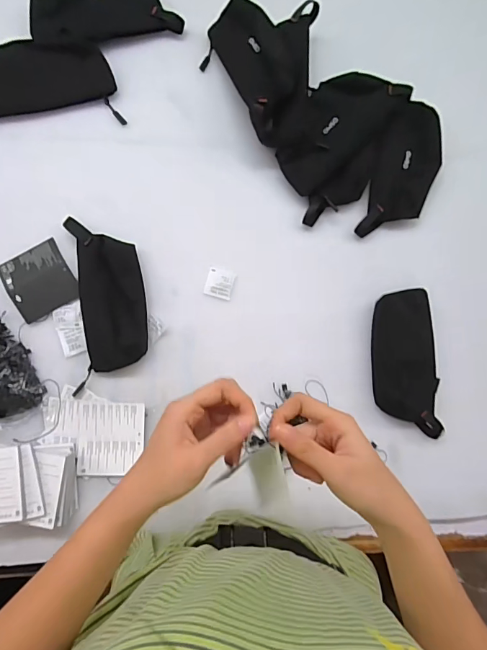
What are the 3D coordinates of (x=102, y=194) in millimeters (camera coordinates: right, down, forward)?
(-211, -195, 599)

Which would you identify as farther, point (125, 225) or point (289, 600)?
point (125, 225)

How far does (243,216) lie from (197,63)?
0.829 ft

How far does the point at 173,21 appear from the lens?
61.6 cm

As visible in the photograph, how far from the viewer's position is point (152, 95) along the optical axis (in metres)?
0.613

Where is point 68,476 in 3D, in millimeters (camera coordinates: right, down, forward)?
(-231, 200, 528)

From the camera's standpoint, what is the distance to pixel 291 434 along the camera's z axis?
31.4cm

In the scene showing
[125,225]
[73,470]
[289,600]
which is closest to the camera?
[289,600]

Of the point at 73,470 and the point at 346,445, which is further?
the point at 73,470

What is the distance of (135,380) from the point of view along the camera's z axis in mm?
568

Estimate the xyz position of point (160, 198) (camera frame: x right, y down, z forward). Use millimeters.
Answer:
(-126, -192, 608)

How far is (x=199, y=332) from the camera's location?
0.585m

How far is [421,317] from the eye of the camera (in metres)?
0.593

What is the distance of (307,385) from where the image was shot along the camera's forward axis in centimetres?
59.0

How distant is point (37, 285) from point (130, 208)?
0.175 meters

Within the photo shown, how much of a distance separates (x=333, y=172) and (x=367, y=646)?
0.538 metres

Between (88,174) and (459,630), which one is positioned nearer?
(459,630)

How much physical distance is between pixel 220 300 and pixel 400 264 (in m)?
0.279

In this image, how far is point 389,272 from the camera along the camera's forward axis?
1.969ft

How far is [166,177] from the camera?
2.005ft

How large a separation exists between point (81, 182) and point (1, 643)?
547 millimetres

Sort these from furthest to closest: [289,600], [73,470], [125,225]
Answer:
[125,225], [73,470], [289,600]

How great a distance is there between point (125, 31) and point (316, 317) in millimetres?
518
